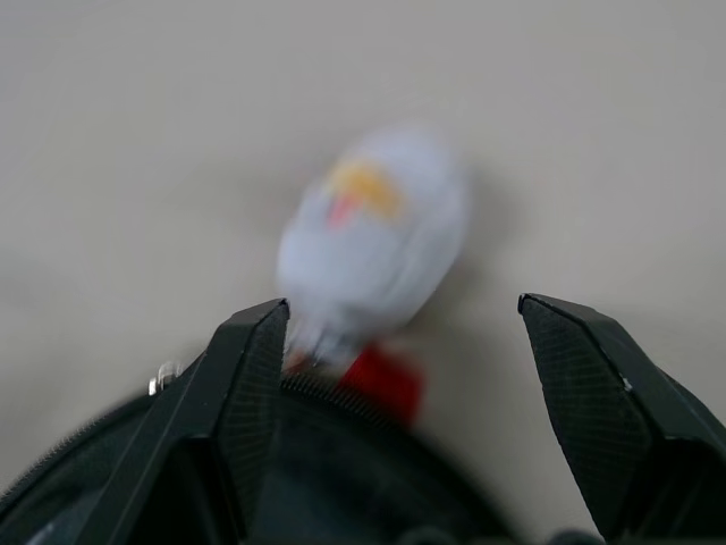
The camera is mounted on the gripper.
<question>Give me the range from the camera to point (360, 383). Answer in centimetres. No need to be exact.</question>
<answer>13</answer>
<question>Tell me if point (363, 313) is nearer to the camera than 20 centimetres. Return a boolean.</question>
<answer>True</answer>
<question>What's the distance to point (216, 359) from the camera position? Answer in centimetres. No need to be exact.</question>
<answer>7</answer>
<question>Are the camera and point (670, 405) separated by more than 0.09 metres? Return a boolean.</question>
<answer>False</answer>
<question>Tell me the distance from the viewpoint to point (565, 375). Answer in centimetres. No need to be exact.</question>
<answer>8</answer>
